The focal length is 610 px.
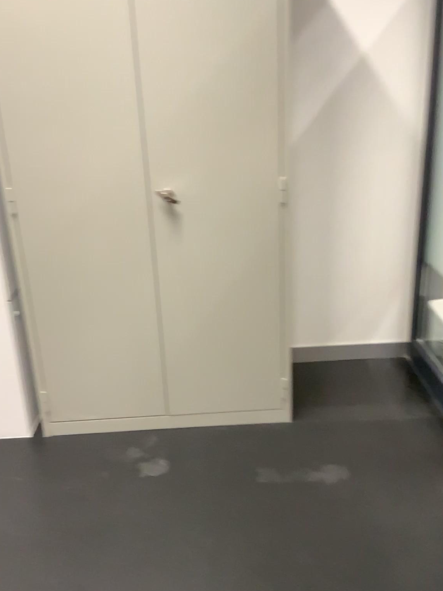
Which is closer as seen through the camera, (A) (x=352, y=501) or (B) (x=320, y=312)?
(A) (x=352, y=501)

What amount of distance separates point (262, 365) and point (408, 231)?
97 centimetres

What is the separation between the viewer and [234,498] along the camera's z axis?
2.07 metres

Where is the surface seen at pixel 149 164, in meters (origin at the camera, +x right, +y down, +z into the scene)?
(-0.25, -0.45, 2.11)

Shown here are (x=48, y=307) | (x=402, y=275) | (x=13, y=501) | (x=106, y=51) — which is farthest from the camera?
(x=402, y=275)

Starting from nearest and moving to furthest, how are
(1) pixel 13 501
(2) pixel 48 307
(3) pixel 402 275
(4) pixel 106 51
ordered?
(4) pixel 106 51, (1) pixel 13 501, (2) pixel 48 307, (3) pixel 402 275

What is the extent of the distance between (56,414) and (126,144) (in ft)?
3.65

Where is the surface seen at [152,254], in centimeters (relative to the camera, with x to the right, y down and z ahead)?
(-25, -15, 224)

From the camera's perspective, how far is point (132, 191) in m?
2.15

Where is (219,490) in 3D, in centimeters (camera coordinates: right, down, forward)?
(-1, 67, 212)

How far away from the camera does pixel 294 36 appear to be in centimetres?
246

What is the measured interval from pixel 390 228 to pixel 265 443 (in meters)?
1.14

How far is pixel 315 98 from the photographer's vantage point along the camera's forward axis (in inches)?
100

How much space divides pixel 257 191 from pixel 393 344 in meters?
1.25

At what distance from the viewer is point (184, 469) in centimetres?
223

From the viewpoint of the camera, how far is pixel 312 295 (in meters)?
2.89

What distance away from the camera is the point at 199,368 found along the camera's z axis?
95.1 inches

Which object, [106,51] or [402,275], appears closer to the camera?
[106,51]

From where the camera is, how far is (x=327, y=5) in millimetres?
2419

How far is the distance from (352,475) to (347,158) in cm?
132

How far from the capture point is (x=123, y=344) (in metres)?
2.37

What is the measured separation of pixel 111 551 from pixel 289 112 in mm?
1790
